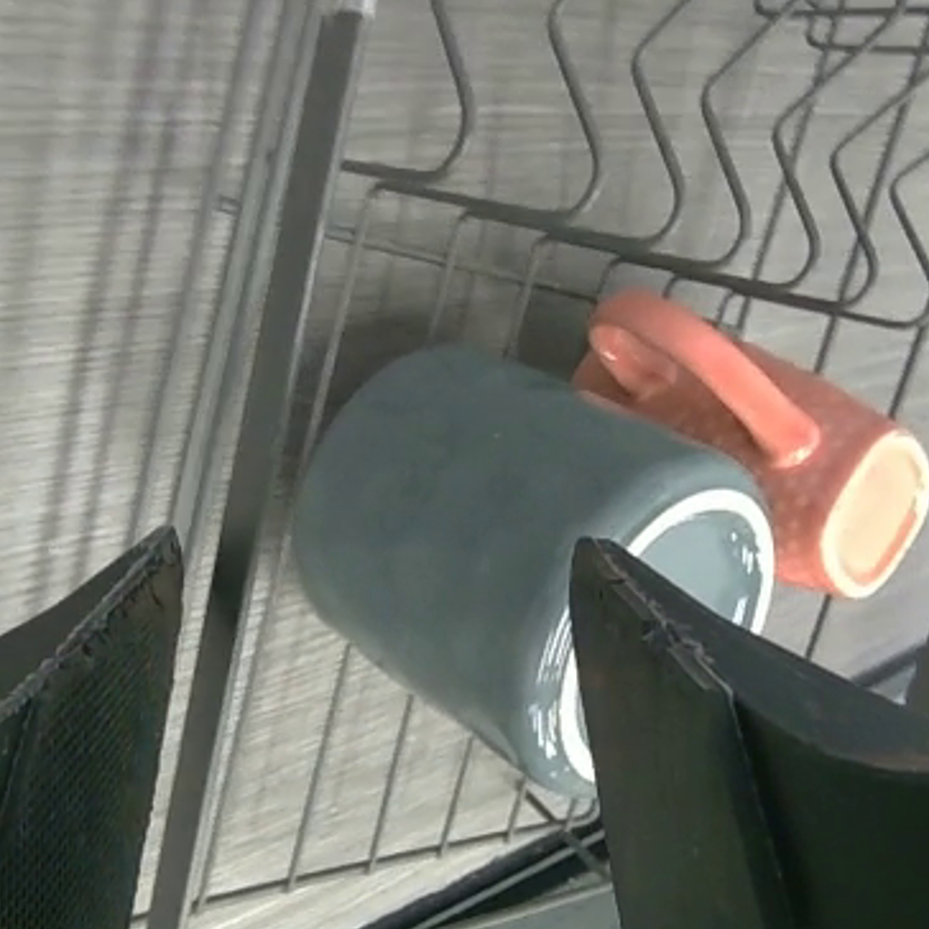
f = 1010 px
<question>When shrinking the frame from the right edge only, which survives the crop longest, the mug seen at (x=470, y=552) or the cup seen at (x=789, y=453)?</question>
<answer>the mug</answer>
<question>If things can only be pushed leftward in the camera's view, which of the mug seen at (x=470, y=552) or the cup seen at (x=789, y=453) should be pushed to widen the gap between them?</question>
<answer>the mug</answer>
